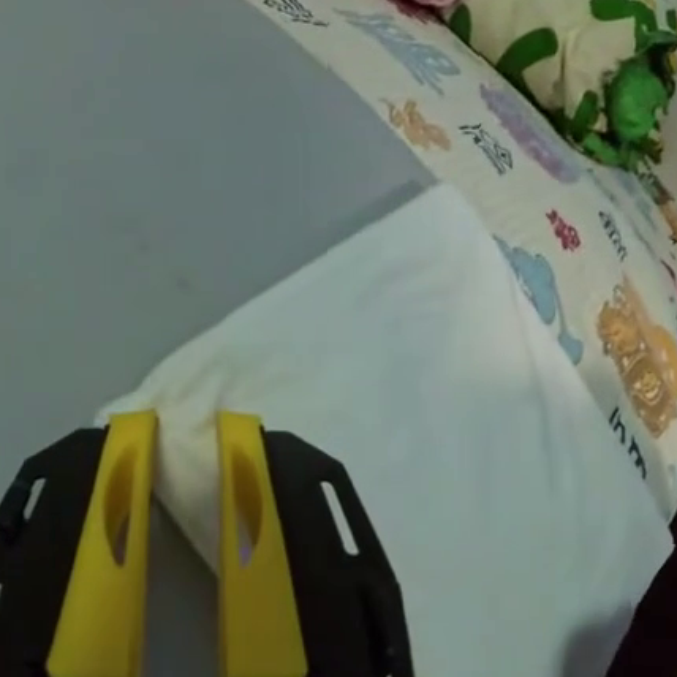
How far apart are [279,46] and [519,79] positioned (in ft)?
1.87

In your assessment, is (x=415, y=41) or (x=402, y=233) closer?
(x=402, y=233)

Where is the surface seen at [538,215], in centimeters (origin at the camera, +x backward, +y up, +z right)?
(-52.3, 14.8, 24.8)

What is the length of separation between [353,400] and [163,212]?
0.509 feet

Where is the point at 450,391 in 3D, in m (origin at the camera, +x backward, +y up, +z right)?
(-0.283, -0.031, 0.071)

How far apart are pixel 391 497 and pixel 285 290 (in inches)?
5.08

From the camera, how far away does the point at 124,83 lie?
284 millimetres

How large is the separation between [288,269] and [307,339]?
5.2 centimetres

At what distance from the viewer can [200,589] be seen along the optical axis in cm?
17.5

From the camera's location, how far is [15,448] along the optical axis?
0.15 metres

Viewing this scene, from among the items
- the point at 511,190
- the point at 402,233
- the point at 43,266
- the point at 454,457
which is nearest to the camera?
the point at 43,266

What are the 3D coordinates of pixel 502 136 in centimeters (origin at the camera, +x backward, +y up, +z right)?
(-58.6, 27.4, 24.0)

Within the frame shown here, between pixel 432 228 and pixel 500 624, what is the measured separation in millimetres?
278

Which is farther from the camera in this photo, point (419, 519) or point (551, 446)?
point (551, 446)

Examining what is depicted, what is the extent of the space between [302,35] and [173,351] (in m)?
0.42

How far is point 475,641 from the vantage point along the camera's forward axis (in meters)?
0.23

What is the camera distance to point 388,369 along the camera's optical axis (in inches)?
10.39

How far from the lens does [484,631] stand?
238 millimetres

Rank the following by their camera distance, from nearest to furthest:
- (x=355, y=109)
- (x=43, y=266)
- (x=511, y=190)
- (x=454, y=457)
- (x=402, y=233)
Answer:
(x=43, y=266)
(x=454, y=457)
(x=402, y=233)
(x=355, y=109)
(x=511, y=190)

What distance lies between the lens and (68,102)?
9.93 inches

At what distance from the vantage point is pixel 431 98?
0.52 meters

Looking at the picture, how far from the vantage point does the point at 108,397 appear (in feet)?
0.61
